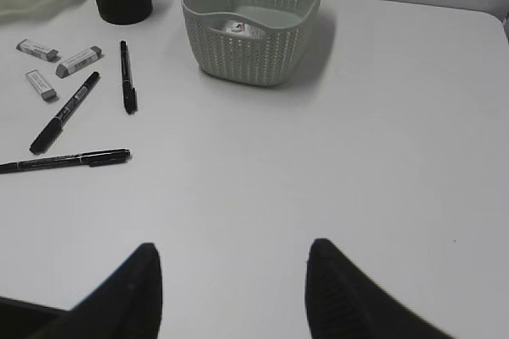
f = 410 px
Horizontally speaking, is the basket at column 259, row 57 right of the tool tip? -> yes
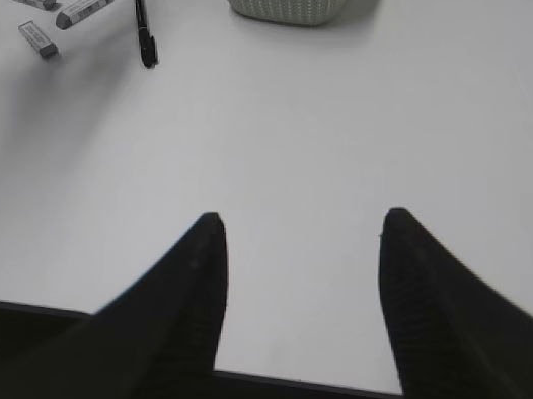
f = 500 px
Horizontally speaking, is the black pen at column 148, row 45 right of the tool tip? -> no
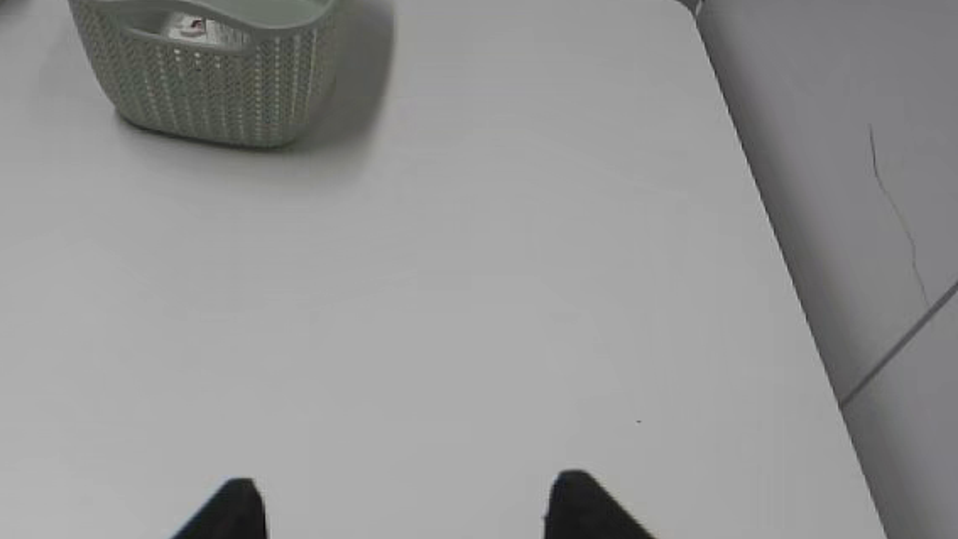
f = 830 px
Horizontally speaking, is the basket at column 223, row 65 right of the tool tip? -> no
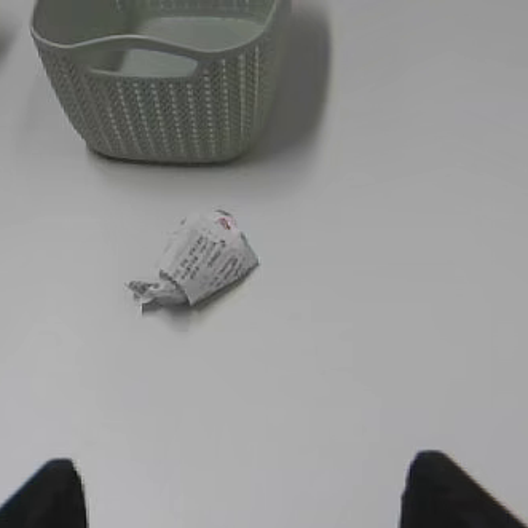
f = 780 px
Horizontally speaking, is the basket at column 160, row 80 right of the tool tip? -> no
